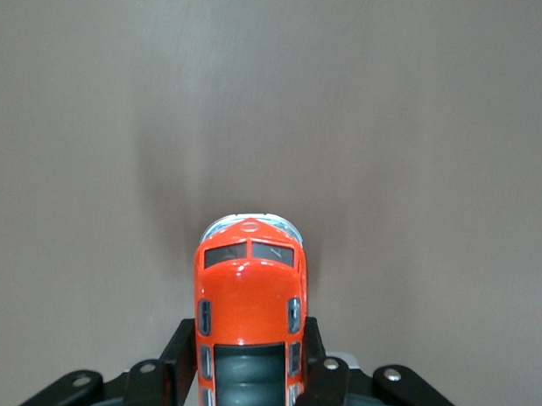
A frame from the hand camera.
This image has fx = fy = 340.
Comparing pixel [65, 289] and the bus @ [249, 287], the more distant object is pixel [65, 289].
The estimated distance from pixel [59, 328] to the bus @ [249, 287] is 12.2 cm.
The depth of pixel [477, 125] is 17.8 cm.
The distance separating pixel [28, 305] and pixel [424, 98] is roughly 23.0 cm.
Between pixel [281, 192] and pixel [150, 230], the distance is 7.0 cm.
